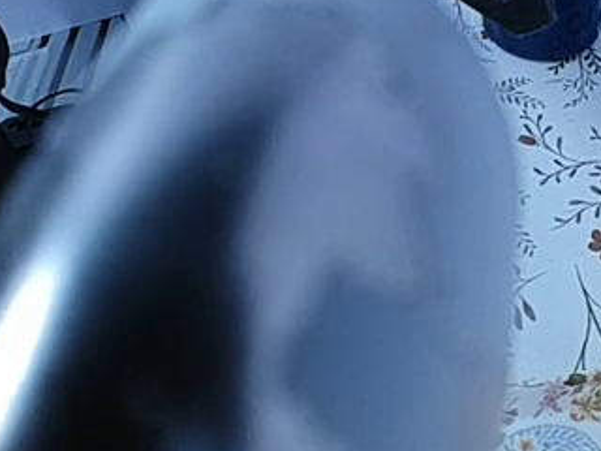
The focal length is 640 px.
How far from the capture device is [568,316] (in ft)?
0.897

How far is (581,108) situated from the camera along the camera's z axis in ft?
1.145

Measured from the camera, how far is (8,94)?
0.474 metres

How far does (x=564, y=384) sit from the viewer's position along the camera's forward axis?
0.254 m

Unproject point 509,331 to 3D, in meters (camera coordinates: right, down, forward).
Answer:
(0.092, 0.049, 0.273)

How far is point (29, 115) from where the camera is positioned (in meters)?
0.429

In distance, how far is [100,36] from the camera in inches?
19.69

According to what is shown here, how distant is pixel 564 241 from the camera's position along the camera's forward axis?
0.297 meters

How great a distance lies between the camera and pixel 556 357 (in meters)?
0.263

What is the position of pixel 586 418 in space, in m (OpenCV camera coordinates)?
(0.117, 0.083, 0.240)

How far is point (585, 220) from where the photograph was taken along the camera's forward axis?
302 millimetres

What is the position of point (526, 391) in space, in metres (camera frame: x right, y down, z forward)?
(0.095, 0.073, 0.256)
